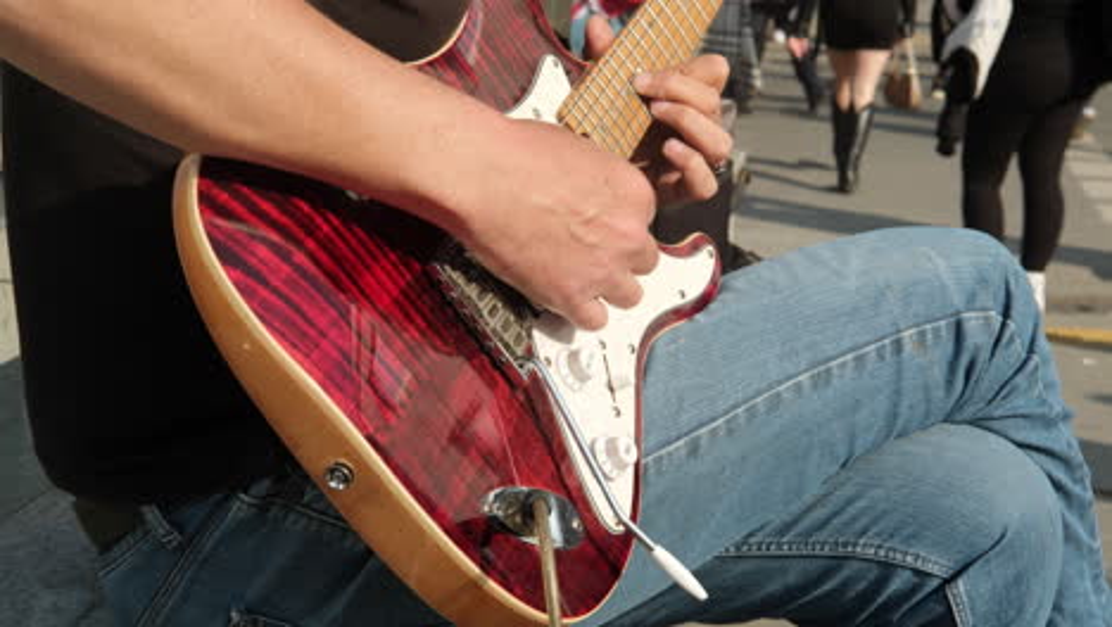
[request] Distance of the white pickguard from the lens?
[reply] 1145 mm
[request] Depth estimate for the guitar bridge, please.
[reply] 1072 mm
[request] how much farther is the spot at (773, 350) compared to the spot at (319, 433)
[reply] 207 mm
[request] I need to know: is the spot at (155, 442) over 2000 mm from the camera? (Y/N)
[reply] N
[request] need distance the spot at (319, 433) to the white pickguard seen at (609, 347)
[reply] 233 mm
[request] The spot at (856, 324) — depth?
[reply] 1199 mm
